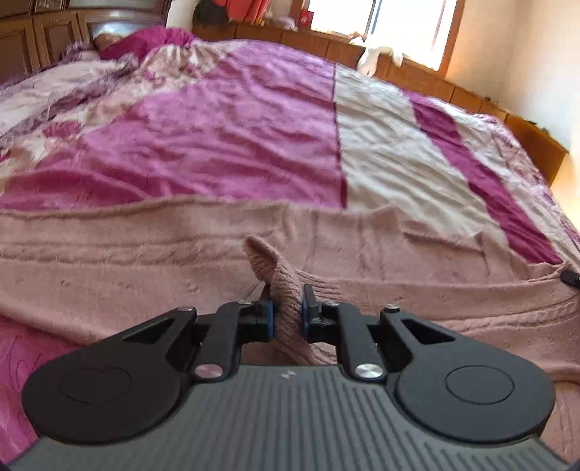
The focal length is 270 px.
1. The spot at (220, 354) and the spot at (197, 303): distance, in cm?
10.7
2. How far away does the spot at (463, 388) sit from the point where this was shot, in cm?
4.6
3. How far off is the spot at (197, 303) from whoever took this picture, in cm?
16.5
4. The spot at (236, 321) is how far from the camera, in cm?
8.7
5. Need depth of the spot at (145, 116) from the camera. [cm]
43.1
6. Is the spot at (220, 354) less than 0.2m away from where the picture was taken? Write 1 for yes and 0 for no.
1
